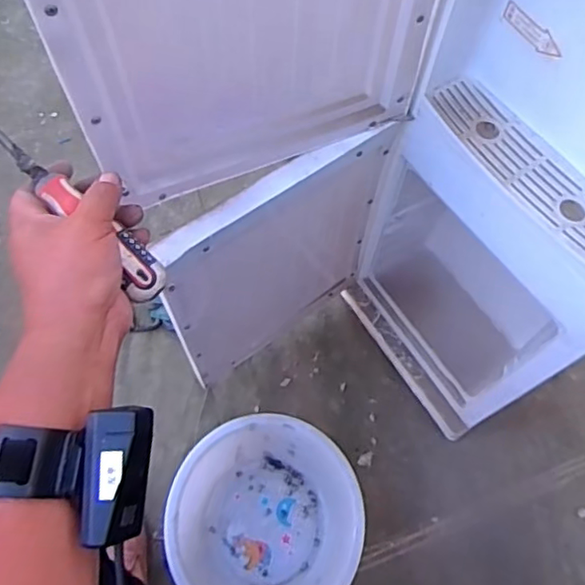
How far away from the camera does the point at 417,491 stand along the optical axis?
2.968 ft

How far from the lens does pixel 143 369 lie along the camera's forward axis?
0.97 m

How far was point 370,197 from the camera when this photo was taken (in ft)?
2.40

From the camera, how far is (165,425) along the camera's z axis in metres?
0.94

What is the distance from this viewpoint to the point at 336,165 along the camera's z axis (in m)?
0.58

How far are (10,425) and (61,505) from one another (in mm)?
53

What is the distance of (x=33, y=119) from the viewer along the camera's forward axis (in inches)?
45.24

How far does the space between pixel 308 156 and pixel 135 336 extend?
0.55 m

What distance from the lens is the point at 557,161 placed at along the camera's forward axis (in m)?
0.51

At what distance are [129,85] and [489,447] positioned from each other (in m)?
0.76

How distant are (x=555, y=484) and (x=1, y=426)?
31.56 inches

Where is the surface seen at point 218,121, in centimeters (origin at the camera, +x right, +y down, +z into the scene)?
(-6.5, -15.5, 49.7)

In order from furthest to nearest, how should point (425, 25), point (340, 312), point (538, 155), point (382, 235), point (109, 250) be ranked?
point (340, 312), point (382, 235), point (538, 155), point (425, 25), point (109, 250)

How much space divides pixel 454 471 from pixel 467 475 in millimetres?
20

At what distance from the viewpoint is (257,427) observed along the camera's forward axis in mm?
883

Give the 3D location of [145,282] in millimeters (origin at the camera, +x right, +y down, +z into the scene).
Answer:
(-106, -11, 424)

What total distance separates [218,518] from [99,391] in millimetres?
553

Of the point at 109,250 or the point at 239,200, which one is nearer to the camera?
the point at 109,250

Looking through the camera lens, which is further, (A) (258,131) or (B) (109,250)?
(A) (258,131)

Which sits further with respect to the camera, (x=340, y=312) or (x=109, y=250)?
(x=340, y=312)

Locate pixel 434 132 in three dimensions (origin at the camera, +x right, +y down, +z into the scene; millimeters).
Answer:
(142, -164, 561)

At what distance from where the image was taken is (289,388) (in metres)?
0.97

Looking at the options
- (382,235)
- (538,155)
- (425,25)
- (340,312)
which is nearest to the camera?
(425,25)
